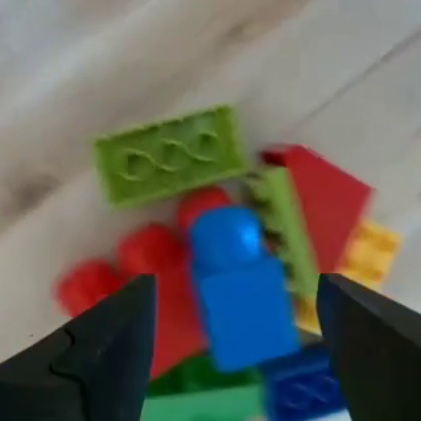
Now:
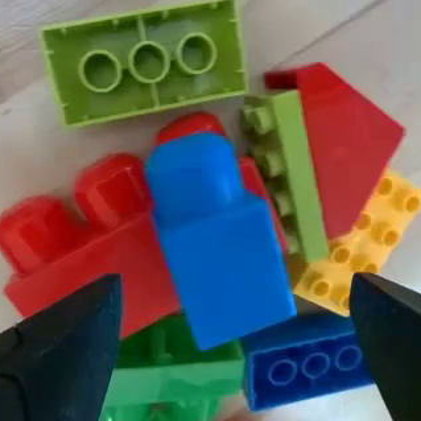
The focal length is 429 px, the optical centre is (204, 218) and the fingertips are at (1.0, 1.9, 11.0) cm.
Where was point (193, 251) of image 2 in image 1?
[213, 297]
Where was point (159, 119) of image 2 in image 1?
[179, 194]
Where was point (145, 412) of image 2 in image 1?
out of view
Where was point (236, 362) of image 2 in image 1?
[254, 387]
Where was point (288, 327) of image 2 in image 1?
[298, 357]
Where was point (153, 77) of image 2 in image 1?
[176, 166]
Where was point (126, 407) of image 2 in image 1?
out of view
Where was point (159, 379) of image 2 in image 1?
[189, 405]
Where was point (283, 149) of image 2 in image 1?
[279, 212]
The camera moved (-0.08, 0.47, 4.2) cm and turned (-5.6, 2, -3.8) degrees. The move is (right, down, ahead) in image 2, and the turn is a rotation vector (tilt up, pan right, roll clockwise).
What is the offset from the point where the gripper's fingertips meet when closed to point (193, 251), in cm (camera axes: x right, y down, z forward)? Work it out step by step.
Same point in image 1: (213, 297)
Lens distortion: small
Corrected for the turn = (213, 297) rotated by (5.6, -2, 3.8) degrees = (194, 254)
Parallax in y = 254 − 251 = 3 px, too small to triangulate
Depth by eye ≈ 12.0 cm
Right of the camera = (x − centre x) × depth ÷ focal length = (193 − 204) × 12.0 ÷ 429 = -0.3 cm
Down from the camera = (y − centre y) × depth ÷ focal length = (251 − 218) × 12.0 ÷ 429 = 0.9 cm
Offset = (right, down, depth) − fingertips = (-0.3, 0.9, 12.0) − (1.0, 1.9, 11.0) = (-1.3, -1.0, 1.0) cm
Would the fingertips close on that exact spot? maybe
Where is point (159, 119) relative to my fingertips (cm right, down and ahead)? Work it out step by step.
Same point in image 1: (179, 194)
Lens distortion: small
Corrected for the turn = (179, 194) rotated by (5.6, -2, 3.8) degrees = (167, 149)
Parallax in y = 149 − 119 = 30 px
Pixels from centre = 149 − 218 = -69 px
Depth = (focal length × move down − pixels from centre × move ahead) ÷ parallax = (429 × 0.47 − (-69) × 4.2) ÷ 30 = (201.63 − (-289.8)) ÷ 30 = 491.43 ÷ 30 = 16.4 cm
Right of the camera = (x − centre x) × depth ÷ focal length = (159 − 204) × 16.4 ÷ 429 = -1.7 cm
Down from the camera = (y − centre y) × depth ÷ focal length = (119 − 218) × 16.4 ÷ 429 = -3.8 cm
Offset = (right, down, depth) − fingertips = (-1.7, -3.8, 16.4) − (1.0, 1.9, 11.0) = (-2.7, -5.7, 5.4) cm
Would the fingertips close on that exact spot? no
